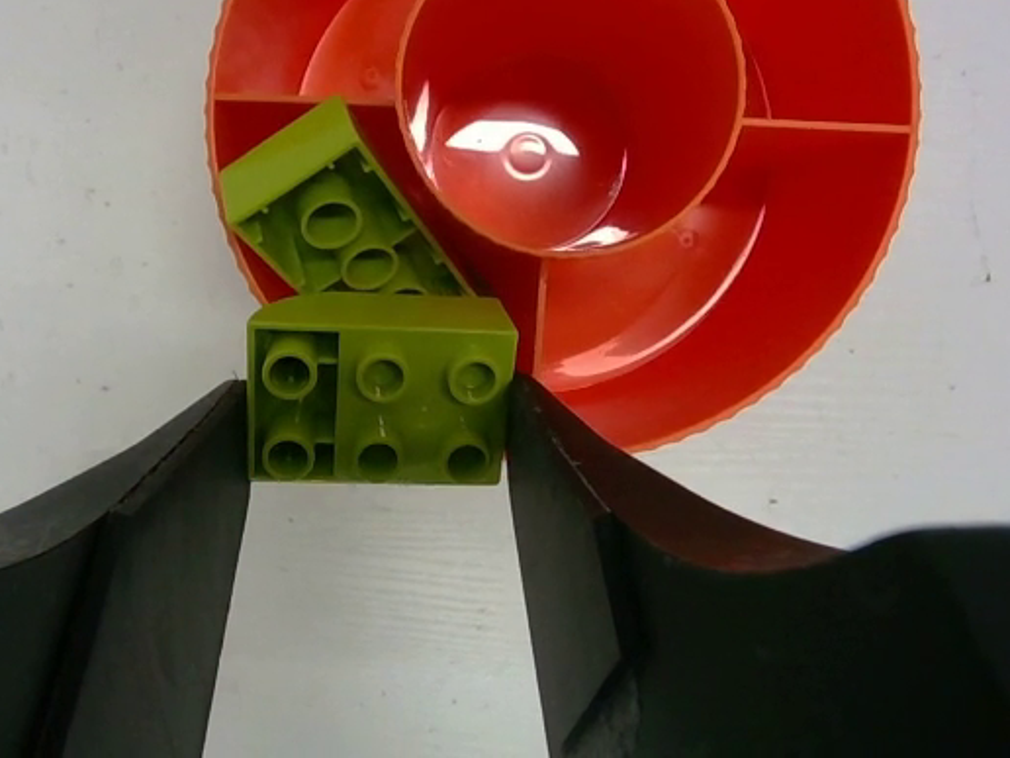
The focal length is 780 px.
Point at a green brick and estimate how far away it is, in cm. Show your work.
Pixel: (374, 386)
Edge pixels: (249, 385), (506, 391)
Span in the image = sqrt((506 - 249)^2 + (391 - 385)^2) = 257 px
Physical span: about 4.5 cm
Distance from the camera = focal length * physical span / span in the image = 780 * 4.5 / 257 = 13.7 cm
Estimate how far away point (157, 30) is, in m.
0.26
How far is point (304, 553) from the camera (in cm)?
26.5
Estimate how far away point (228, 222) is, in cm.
15.5
